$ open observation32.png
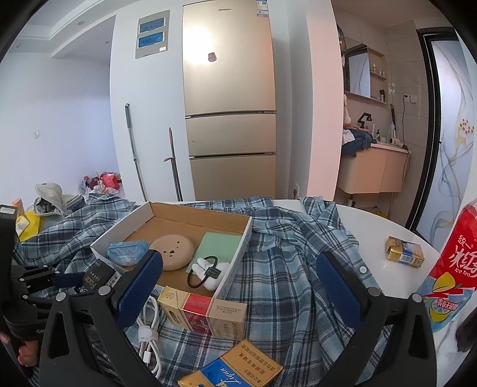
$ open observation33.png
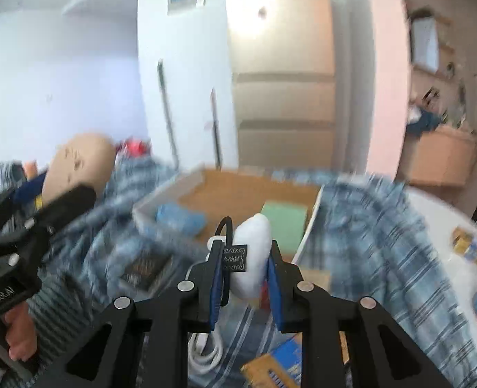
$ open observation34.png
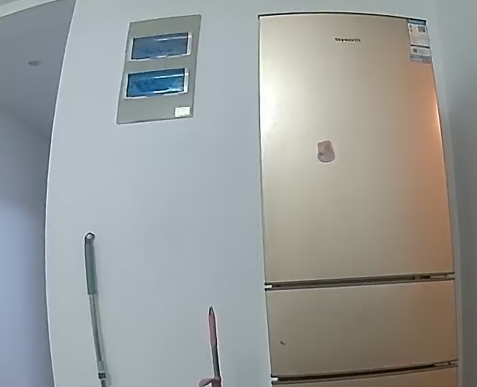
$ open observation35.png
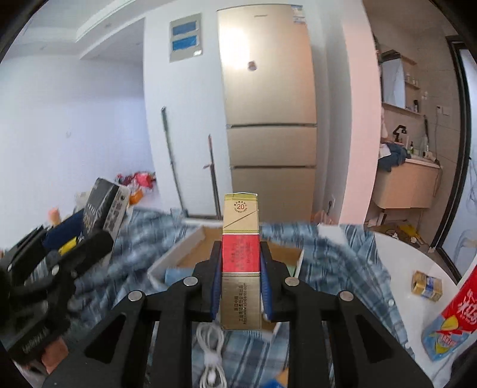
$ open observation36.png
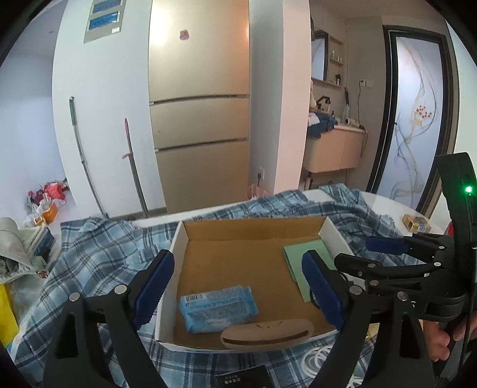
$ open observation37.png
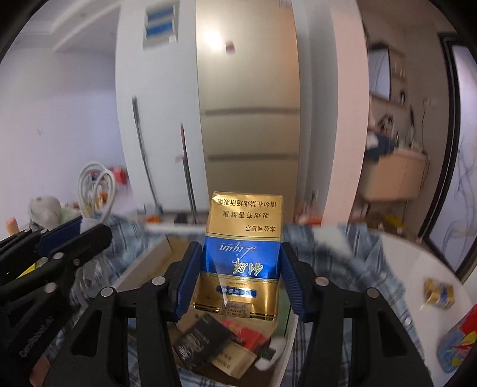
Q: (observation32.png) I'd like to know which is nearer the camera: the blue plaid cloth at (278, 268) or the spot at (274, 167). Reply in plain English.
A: Looking at the blue plaid cloth at (278, 268) and the spot at (274, 167), what sits nearer the lens is the blue plaid cloth at (278, 268).
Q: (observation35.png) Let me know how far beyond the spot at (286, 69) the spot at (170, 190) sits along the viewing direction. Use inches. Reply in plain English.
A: The additional distance from the camera to the spot at (170, 190), beyond the spot at (286, 69), is 41.8 in.
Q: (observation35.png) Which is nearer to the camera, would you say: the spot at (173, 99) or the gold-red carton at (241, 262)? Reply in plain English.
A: Depth-wise, of the spot at (173, 99) and the gold-red carton at (241, 262), the nearer is the gold-red carton at (241, 262).
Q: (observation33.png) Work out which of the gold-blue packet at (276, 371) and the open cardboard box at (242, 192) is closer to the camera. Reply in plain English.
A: Of the gold-blue packet at (276, 371) and the open cardboard box at (242, 192), the one in front from the camera's view is the gold-blue packet.
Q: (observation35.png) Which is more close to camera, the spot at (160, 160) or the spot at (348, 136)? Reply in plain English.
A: Looking at the spot at (160, 160) and the spot at (348, 136), what sits nearer the lens is the spot at (348, 136).
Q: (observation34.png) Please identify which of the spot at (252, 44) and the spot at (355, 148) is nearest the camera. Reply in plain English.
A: Of the spot at (252, 44) and the spot at (355, 148), the lower depth value goes to the spot at (355, 148).
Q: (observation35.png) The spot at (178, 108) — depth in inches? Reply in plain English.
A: The estimated depth of the spot at (178, 108) from the camera is 57.9 in.
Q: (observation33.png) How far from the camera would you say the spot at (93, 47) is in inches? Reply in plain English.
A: From the lens, the spot at (93, 47) is about 75.3 in away.
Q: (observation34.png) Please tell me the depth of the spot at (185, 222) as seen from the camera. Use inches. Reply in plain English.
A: The distance from the camera to the spot at (185, 222) comes out to 67.1 in.
